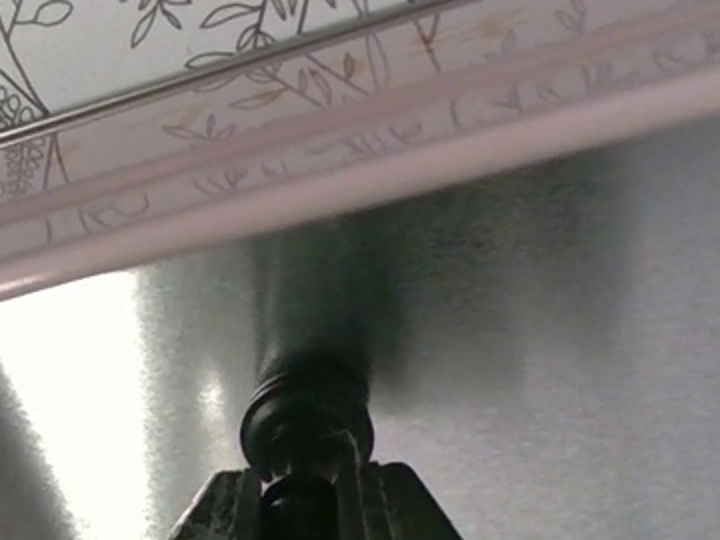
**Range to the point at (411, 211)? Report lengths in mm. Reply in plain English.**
Looking through the camera, the point at (411, 211) is about 101 mm away.

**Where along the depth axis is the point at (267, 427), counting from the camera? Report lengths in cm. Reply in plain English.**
The point at (267, 427) lies at roughly 10.4 cm from the camera.

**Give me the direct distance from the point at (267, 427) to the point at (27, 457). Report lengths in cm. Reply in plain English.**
Going straight from the point at (267, 427) to the point at (27, 457) covers 3.9 cm.

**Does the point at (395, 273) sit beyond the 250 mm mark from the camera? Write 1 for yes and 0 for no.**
0

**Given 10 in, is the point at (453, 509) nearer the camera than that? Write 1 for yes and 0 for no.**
1

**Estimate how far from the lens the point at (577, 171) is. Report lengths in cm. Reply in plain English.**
The range from the camera to the point at (577, 171) is 9.8 cm.

